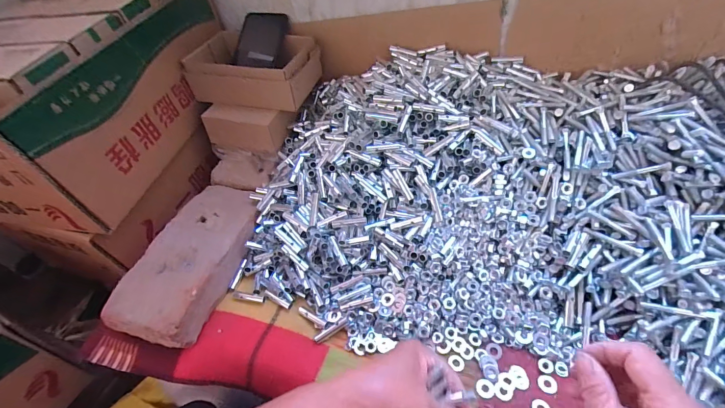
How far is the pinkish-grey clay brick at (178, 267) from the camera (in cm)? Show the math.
Edge pixels: (234, 189), (140, 338)
True size ≈ 24.2 cm
Size in the image = sqrt((234 - 140)^2 + (338 - 189)^2) = 176 px
Focal length ≈ 340 px
Depth = focal length * true size / size in the image = 340 * 24.2 / 176 = 46.8 cm
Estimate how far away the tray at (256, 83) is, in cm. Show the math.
Edge pixels: (181, 65), (322, 74)
True size ≈ 22.9 cm
Size in the image = sqrt((322 - 181)^2 + (74 - 65)^2) = 141 px
Depth = focal length * true size / size in the image = 340 * 22.9 / 141 = 55.2 cm
